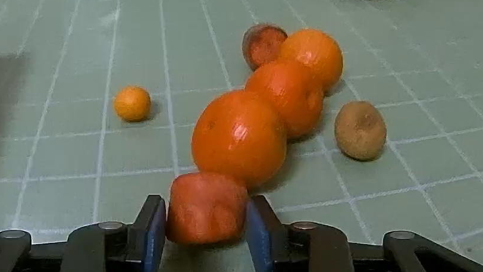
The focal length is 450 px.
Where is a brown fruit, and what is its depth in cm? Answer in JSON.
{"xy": [360, 130], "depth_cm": 19.9}
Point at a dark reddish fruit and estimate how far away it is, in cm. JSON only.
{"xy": [262, 44], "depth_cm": 26.8}
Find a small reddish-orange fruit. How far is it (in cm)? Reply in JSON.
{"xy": [207, 212], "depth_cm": 15.6}
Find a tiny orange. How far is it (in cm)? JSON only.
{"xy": [131, 103], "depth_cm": 23.4}
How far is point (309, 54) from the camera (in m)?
0.243
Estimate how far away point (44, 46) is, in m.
0.324
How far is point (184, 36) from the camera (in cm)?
33.0
